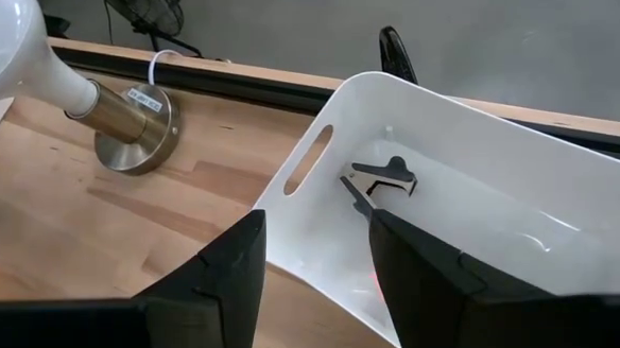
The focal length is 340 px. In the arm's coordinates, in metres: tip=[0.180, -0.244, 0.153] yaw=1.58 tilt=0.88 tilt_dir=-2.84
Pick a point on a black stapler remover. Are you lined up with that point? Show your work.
Black stapler remover: at (383, 176)
Spot straight below the gripper: (379, 284)
Error right in the picture ≈ 0.015 m
Error up in the picture ≈ 0.072 m
Picture right, in the arm's axes = (cos(yaw), sin(yaw)) = (cos(1.58), sin(1.58)) = (-0.009, 1.000)
Picture up, in the arm's axes = (-sin(yaw), cos(yaw)) = (-1.000, -0.009)
Move = error right × picture right + error up × picture up = 0.015 × (-0.009, 1.000) + 0.072 × (-1.000, -0.009) = (-0.072, 0.014) m
Goal = tip + move = (0.180, -0.244) + (-0.072, 0.014) = (0.108, -0.230) m
Distance to move = √((-0.072)² + 0.014²) = 0.073 m
Lined up (within 0.02 m)? 0.073 ≥ 0.02, so no
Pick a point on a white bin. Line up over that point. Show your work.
White bin: at (496, 174)
Spot straight below the gripper: (379, 284)
Error right in the picture ≈ 0.087 m
Error up in the picture ≈ 0.063 m
Picture right, in the arm's axes = (cos(yaw), sin(yaw)) = (cos(1.58), sin(1.58)) = (-0.009, 1.000)
Picture up, in the arm's axes = (-sin(yaw), cos(yaw)) = (-1.000, -0.009)
Move = error right × picture right + error up × picture up = 0.087 × (-0.009, 1.000) + 0.063 × (-1.000, -0.009) = (-0.064, 0.086) m
Goal = tip + move = (0.180, -0.244) + (-0.064, 0.086) = (0.116, -0.158) m
Distance to move = √((-0.064)² + 0.086²) = 0.107 m
Already lined up (within 0.02 m)? 0.107 ≥ 0.02, so no
